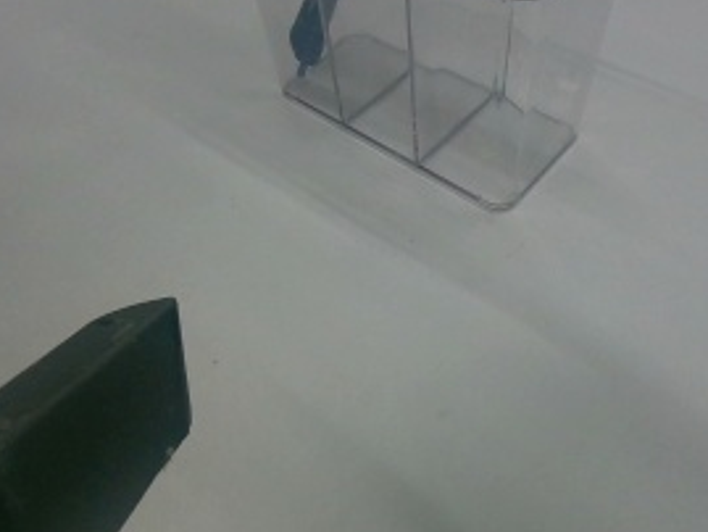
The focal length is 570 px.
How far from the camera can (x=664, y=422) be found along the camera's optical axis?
161 millimetres

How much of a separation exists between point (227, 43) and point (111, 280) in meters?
0.146

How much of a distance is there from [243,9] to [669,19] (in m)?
0.221

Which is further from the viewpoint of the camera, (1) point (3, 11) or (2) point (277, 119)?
(1) point (3, 11)

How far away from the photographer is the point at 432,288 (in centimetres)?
19.9

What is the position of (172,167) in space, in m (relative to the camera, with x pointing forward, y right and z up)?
(0.251, -0.076, 0.042)

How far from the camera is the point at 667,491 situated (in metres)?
0.150

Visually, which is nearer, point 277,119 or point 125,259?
point 125,259

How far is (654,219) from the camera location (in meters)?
0.203

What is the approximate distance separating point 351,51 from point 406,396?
0.125 metres

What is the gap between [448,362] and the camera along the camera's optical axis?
18.2cm

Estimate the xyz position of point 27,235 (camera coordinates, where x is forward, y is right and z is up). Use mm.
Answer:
(237, -127, 12)

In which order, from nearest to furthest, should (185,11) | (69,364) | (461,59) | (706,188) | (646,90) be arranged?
(69,364) < (461,59) < (706,188) < (646,90) < (185,11)

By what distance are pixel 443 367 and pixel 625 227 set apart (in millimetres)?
88

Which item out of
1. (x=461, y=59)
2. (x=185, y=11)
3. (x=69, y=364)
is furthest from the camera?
(x=185, y=11)

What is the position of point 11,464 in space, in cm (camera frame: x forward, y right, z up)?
(5.9, -3.3, -2.0)

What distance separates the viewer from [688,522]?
0.145 metres

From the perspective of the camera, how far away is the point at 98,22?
325 mm

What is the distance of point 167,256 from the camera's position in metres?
0.222

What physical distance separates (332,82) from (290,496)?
15.7 centimetres

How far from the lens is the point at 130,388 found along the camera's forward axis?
0.076 m

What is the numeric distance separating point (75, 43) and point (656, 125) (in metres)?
0.291
